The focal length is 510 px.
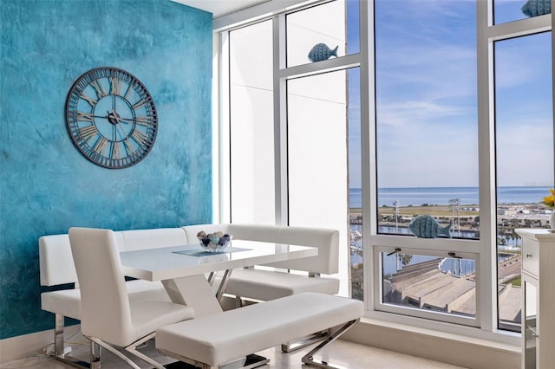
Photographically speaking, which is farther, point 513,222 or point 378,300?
point 378,300

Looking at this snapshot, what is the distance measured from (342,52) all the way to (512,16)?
4.60 feet

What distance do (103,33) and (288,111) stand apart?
1769 mm

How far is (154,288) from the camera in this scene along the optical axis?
386 cm

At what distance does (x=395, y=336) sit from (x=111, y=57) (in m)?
3.21

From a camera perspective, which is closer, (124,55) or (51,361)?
(51,361)

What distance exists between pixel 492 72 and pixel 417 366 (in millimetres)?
2050

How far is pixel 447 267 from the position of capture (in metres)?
3.71

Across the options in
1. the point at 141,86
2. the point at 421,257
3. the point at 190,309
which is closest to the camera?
the point at 190,309

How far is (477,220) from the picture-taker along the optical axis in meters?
3.56

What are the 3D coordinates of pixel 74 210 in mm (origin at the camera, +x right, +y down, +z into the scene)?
(-1619, 211, 4070)

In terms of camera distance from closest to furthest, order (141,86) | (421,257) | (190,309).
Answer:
(190,309) → (421,257) → (141,86)

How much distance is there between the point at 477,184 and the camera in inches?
140

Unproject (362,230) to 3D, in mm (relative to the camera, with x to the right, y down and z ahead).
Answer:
(690, 379, 4172)

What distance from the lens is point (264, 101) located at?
5133mm

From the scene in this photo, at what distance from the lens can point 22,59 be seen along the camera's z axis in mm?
3787

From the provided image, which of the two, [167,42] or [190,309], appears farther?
[167,42]

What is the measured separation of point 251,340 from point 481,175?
1970 mm

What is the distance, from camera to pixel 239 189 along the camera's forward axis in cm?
528

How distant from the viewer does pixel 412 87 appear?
12.9 feet

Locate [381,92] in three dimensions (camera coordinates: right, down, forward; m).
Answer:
(0.84, -0.75, 4.12)

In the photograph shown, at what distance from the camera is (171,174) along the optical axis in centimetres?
480

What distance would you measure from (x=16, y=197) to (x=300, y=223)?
7.91 feet
